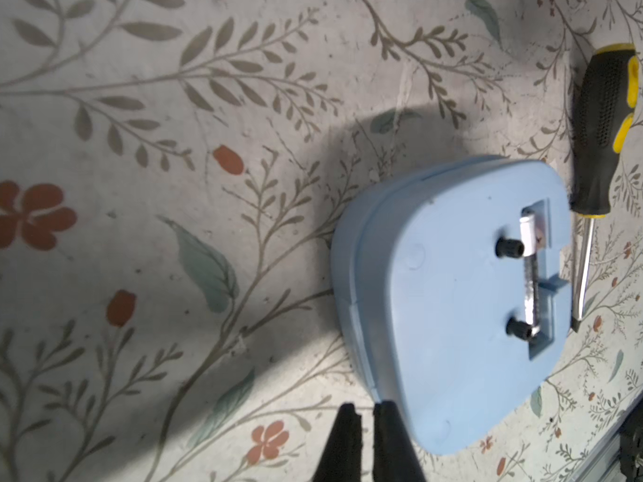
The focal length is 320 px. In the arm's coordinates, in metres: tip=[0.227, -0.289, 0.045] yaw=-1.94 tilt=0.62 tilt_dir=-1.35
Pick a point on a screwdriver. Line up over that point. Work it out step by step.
Screwdriver: at (606, 101)
Spot straight below the gripper: (322, 370)
Error right in the image ≈ 0.147 m
Error up in the image ≈ 0.105 m
Image right, in the arm's axes = (cos(yaw), sin(yaw)) = (cos(-1.94), sin(-1.94)) = (-0.361, -0.933)
Image up, in the arm's axes = (-sin(yaw), cos(yaw)) = (0.933, -0.361)
Move = error right × image right + error up × image up = 0.147 × (-0.361, -0.933) + 0.105 × (0.933, -0.361) = (0.045, -0.175) m
New position = tip + move = (0.227, -0.289) + (0.045, -0.175) = (0.272, -0.464) m
Distance to move = √(0.045² + (-0.175)²) = 0.181 m
Already lined up (within 0.02 m)? 0.181 ≥ 0.02, so no
